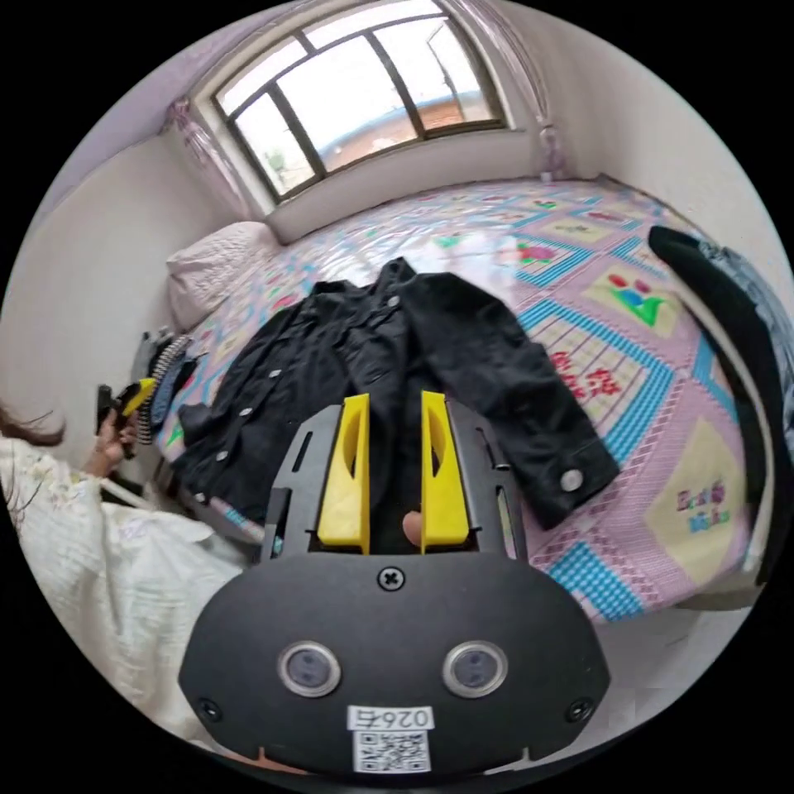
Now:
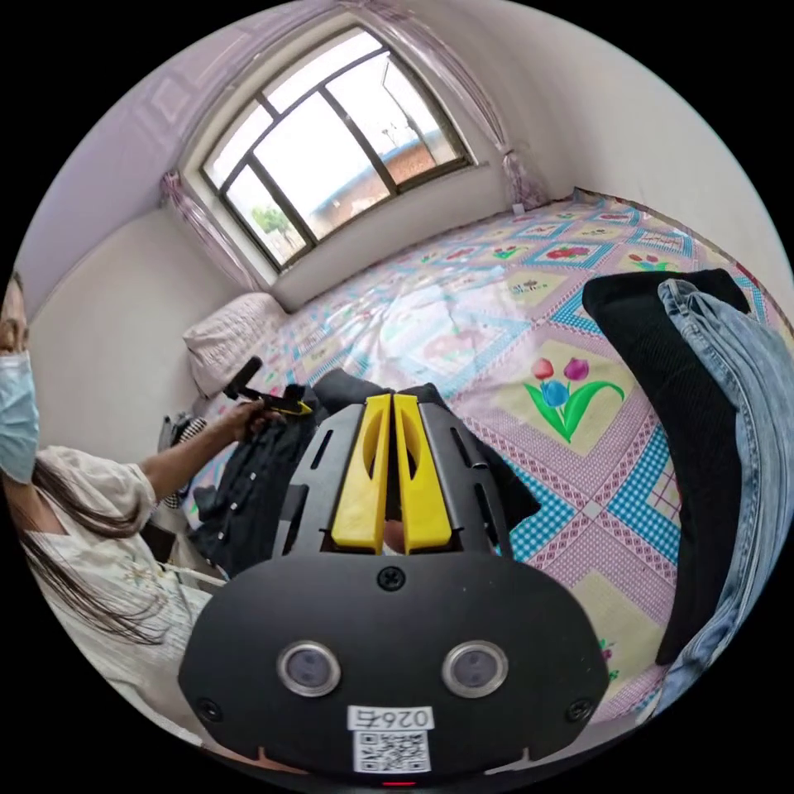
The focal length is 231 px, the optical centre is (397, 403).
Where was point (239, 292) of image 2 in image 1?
[232, 220]
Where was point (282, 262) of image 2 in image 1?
[283, 192]
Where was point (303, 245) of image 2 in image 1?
[310, 175]
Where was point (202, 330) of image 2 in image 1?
[188, 254]
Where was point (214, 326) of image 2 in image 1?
[202, 250]
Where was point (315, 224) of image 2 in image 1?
[328, 156]
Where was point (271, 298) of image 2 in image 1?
[267, 227]
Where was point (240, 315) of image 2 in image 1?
[231, 241]
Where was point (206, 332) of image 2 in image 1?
[193, 256]
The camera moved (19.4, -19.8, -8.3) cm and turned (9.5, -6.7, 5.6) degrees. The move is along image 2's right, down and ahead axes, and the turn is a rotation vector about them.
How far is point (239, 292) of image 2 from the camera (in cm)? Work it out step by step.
Match in image 1: (232, 220)
Lens distortion: too large to triangulate
Estimated depth ≈ 268.9 cm
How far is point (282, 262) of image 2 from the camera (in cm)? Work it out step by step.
Match in image 1: (283, 192)
Lens distortion: too large to triangulate
Estimated depth ≈ 270.1 cm
